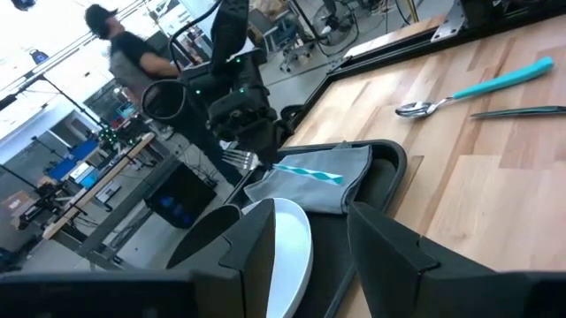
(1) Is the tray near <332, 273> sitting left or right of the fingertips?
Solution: right
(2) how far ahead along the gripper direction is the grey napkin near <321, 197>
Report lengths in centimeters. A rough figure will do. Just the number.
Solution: 28
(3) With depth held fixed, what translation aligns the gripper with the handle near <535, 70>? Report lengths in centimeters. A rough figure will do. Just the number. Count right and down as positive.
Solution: [30, -4]
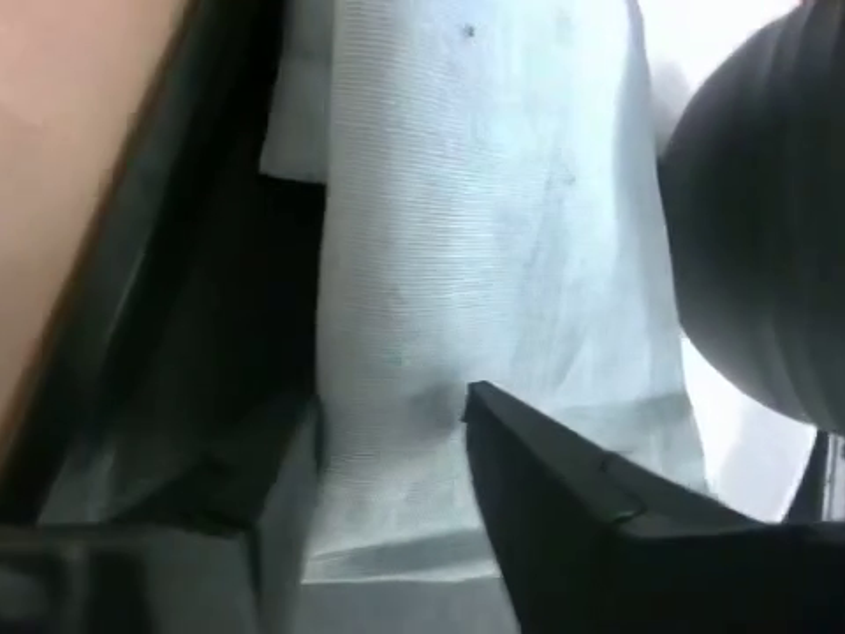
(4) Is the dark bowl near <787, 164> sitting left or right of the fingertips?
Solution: right
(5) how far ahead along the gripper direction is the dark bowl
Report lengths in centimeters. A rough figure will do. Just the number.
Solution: 5
